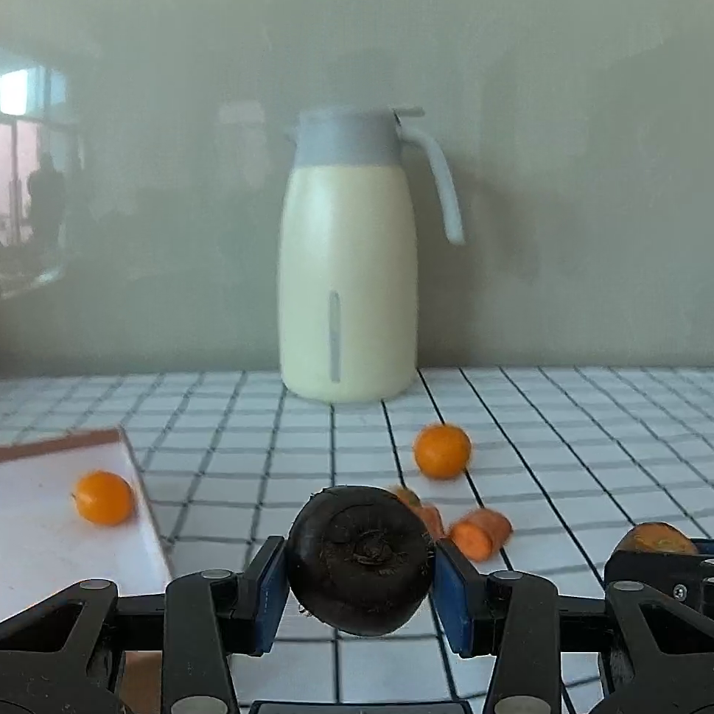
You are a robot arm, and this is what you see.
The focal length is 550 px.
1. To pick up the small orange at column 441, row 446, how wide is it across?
3.8 centimeters
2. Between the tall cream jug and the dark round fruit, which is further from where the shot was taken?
The tall cream jug
